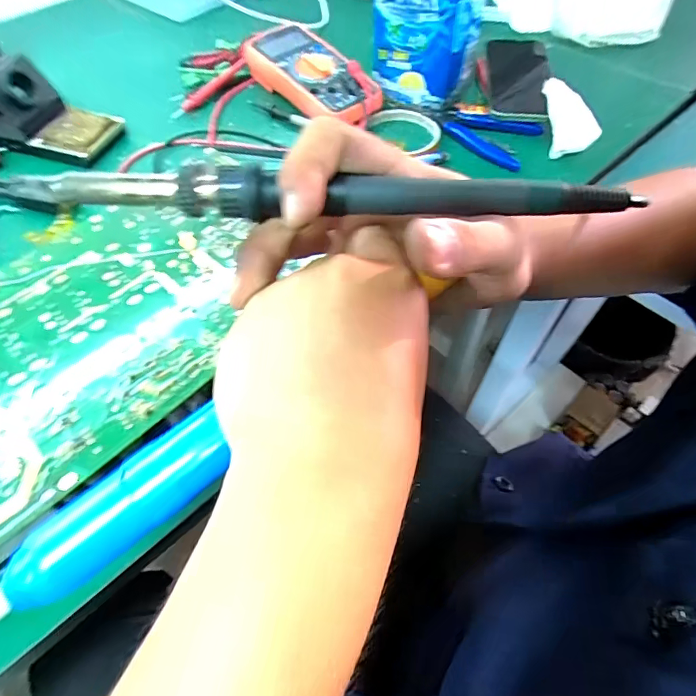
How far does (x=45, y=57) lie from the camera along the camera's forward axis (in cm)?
79.0

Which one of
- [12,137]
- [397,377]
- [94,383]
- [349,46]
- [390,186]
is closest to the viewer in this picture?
[397,377]

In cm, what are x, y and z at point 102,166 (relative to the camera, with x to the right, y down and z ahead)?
(-27.3, -20.2, 50.9)

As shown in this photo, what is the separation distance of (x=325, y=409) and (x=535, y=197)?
4.75 inches

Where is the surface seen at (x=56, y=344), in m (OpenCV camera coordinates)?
(-0.189, -0.002, 0.297)

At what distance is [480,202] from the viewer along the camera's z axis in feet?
0.601

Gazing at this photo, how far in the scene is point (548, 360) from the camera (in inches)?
38.20

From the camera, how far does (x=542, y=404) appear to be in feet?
3.120

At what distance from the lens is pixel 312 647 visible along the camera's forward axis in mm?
134

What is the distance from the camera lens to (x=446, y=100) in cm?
48.9

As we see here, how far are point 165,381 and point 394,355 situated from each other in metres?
0.171

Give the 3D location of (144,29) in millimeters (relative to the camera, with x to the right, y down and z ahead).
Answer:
(-309, -483, 694)

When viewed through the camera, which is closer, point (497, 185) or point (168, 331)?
point (497, 185)

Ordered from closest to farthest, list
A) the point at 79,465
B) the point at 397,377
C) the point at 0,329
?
the point at 397,377 → the point at 79,465 → the point at 0,329

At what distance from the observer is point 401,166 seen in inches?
7.28

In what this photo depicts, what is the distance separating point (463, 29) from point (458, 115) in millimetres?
75

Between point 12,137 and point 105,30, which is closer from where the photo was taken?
point 12,137

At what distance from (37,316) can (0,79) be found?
30.5 cm

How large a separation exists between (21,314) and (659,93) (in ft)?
2.723

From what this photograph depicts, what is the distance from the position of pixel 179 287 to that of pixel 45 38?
30.06 inches

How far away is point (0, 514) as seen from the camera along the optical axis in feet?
0.781

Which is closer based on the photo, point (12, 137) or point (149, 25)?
point (12, 137)

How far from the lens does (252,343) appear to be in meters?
0.163
